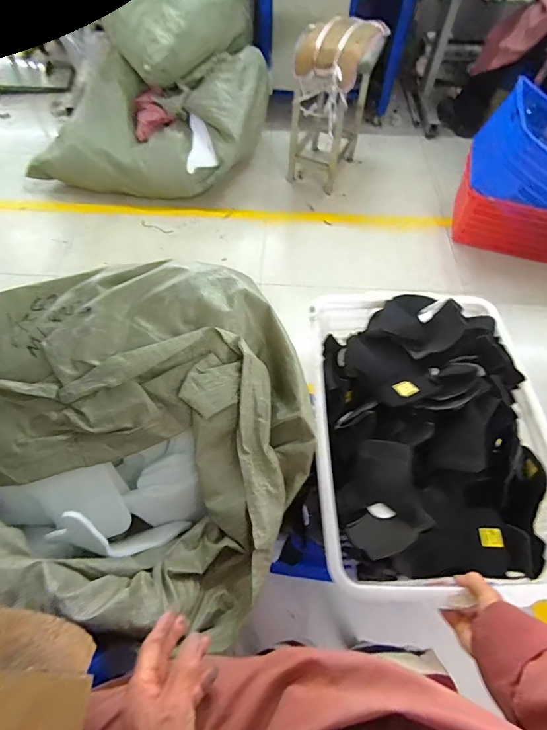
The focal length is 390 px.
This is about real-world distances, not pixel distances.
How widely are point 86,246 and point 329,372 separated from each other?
1197mm

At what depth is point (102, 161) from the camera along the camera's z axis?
157.0 cm

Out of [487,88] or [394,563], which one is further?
[487,88]

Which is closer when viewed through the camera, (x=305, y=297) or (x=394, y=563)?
(x=394, y=563)

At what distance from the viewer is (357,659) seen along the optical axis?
39.5cm

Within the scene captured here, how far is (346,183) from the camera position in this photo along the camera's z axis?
5.916ft

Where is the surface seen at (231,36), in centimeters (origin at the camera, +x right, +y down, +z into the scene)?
(-17.0, -133.1, 156.5)

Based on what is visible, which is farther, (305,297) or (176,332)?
(305,297)

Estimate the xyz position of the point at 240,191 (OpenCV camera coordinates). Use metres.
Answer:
(-0.141, -0.733, 1.631)

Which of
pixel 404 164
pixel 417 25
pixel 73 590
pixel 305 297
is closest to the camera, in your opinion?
pixel 73 590

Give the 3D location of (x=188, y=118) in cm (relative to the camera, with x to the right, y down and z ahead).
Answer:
(-34.2, -99.5, 155.5)

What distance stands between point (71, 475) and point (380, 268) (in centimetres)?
140.9

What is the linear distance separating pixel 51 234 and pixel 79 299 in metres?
1.129

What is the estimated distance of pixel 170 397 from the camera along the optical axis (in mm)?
653

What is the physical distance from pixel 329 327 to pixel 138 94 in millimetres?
1498

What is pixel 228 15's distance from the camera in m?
1.507

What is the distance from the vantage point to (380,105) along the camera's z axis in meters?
2.021

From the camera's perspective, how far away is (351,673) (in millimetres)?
384

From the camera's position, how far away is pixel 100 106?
5.167ft

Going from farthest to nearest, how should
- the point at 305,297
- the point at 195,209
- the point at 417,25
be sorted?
the point at 417,25 > the point at 195,209 > the point at 305,297

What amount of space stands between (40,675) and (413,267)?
1.634 meters

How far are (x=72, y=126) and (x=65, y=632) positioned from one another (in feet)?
5.960

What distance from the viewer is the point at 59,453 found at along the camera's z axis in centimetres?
60.3
